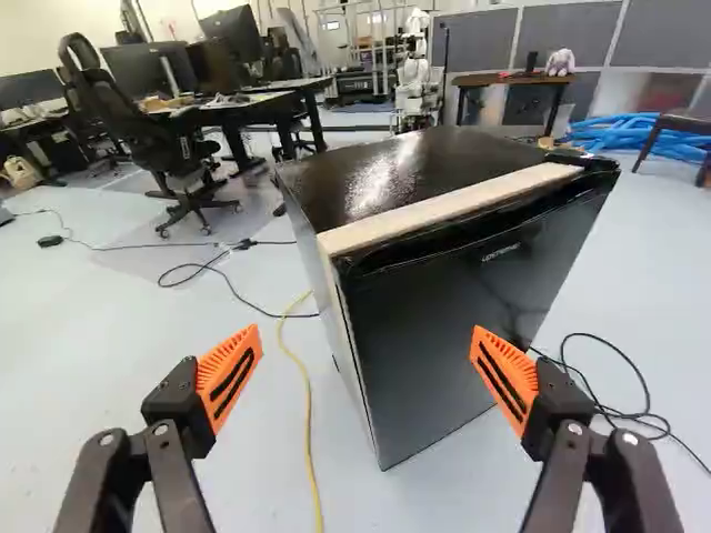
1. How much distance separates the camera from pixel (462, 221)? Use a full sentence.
From the viewpoint of this photo, pixel (462, 221) is 0.34 meters away.
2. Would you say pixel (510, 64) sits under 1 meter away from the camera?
No
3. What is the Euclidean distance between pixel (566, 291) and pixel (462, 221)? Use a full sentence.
Pixel (566, 291) and pixel (462, 221) sit about 1.29 meters from each other.
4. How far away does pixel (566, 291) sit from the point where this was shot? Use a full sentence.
Along the camera's viewing axis, pixel (566, 291) is 1.29 meters out.
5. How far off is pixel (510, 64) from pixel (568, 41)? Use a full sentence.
Measured point to point, pixel (568, 41) and pixel (510, 64) are 0.52 meters apart.
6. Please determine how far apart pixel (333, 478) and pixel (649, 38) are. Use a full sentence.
As the crow flies, pixel (333, 478) to pixel (649, 38) is 4.18 meters.
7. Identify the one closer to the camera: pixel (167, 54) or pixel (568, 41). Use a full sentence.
Pixel (167, 54) and pixel (568, 41) differ in depth, and the closer of them is pixel (167, 54).
